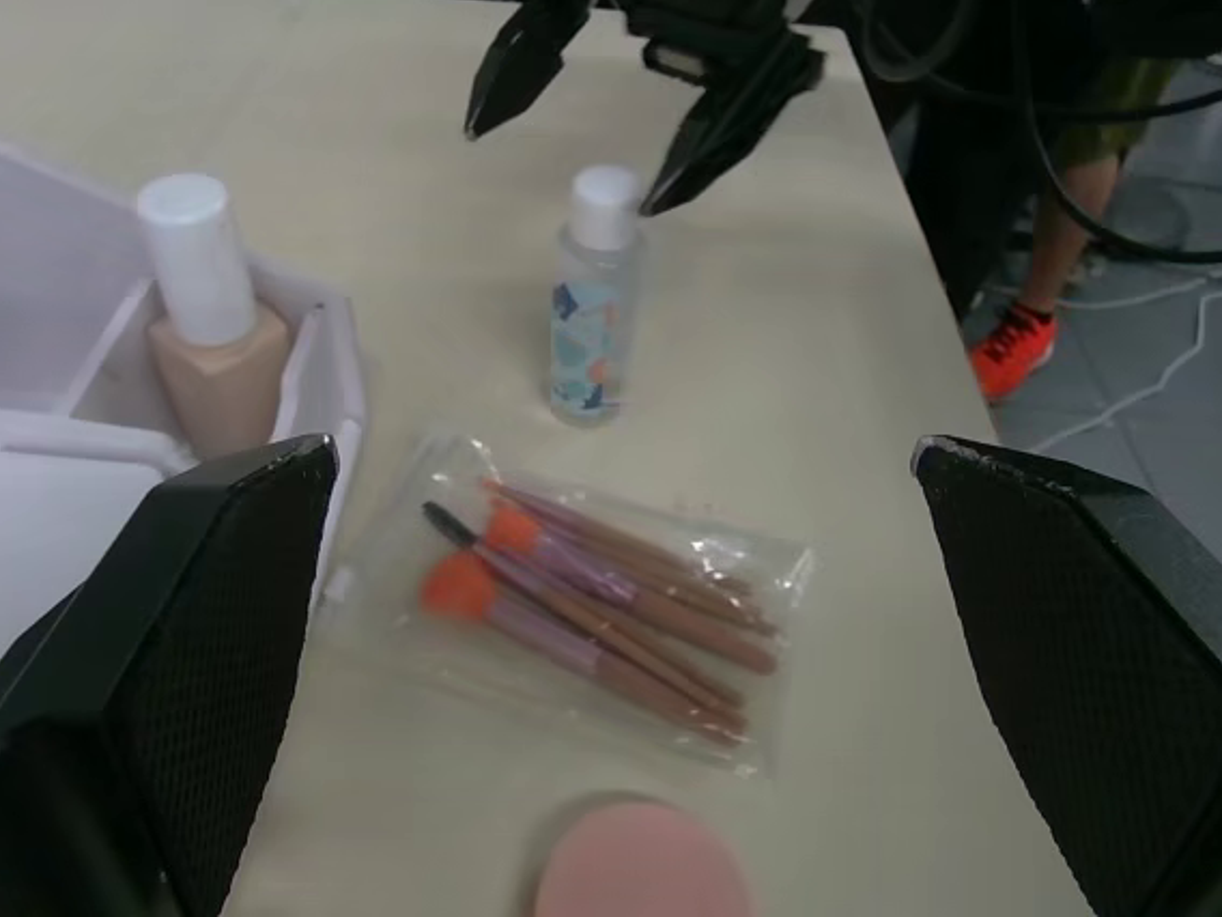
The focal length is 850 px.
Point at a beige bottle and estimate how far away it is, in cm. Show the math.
Position in the image: (218, 345)
Edge pixels: (149, 334), (252, 296)
Size in pixels = √((252 − 149)² + (334 − 296)²) = 110 px
Actual size ≈ 3.1 cm
Distance = focal length × actual size / size in pixels = 850 × 3.1 / 110 = 24.0 cm
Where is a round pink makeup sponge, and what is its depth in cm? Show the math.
Position in the image: (640, 857)
Edge pixels: (549, 859), (732, 859)
Size in pixels = 732 − 549 = 183 px
Actual size ≈ 4.8 cm
Distance = focal length × actual size / size in pixels = 850 × 4.8 / 183 = 22.3 cm
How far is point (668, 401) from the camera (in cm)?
34.5
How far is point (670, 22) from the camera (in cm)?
28.9
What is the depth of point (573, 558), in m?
0.280
